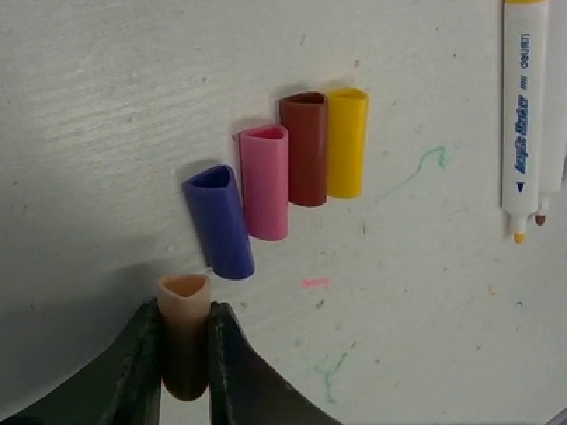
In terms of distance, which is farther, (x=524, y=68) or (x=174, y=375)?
(x=524, y=68)

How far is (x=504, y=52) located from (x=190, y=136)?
12.4cm

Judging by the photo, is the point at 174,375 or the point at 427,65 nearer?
the point at 174,375

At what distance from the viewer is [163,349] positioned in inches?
5.13

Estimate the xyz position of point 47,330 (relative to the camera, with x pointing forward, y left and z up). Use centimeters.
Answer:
(13.1, 5.9, -3.0)

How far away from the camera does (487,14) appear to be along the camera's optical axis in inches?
7.41

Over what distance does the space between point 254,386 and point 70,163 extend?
0.07m

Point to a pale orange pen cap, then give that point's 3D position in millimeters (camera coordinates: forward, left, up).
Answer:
(184,291), at (133, 25, -19)

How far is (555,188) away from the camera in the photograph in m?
0.24

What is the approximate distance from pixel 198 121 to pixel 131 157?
20 mm

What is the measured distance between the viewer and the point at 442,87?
188mm

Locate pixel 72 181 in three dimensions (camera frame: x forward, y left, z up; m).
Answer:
(0.122, 0.049, 0.007)

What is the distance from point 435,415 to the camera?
277 millimetres

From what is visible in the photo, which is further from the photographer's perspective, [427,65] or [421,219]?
[421,219]

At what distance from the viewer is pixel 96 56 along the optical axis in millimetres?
115

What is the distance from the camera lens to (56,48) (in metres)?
0.11

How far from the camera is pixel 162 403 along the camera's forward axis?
0.16 meters

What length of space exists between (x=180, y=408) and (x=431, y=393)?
142mm
